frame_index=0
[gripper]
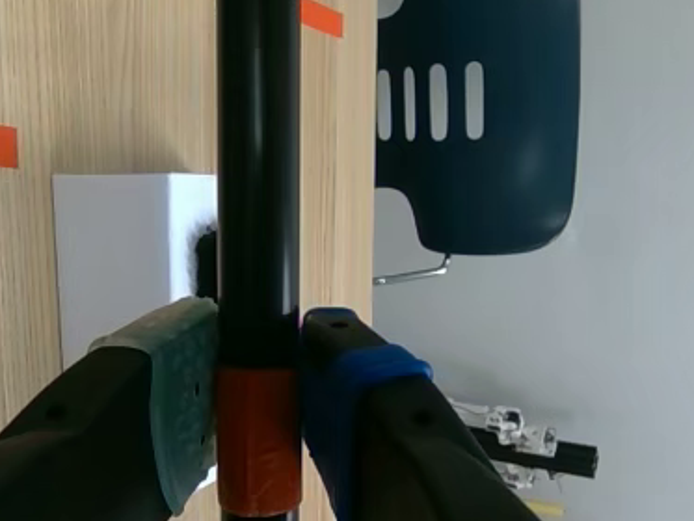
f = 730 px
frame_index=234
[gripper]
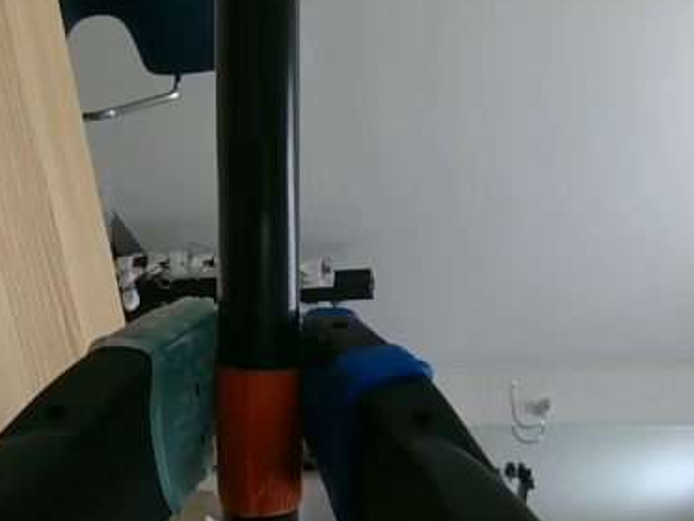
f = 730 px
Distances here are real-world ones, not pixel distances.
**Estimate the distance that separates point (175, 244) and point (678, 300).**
~1.47 m

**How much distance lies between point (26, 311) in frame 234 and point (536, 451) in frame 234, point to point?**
~2.21 m

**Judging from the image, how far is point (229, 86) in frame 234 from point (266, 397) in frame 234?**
~0.05 m

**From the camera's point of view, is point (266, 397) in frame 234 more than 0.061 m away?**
Yes

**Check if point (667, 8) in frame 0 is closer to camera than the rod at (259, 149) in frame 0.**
No

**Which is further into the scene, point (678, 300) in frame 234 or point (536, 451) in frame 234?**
Point (536, 451) in frame 234

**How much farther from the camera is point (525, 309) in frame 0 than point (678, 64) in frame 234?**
0.27 m

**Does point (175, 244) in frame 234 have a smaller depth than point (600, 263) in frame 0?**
No

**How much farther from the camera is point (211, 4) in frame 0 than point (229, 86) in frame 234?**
0.35 m

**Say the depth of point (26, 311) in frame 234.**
~0.53 m

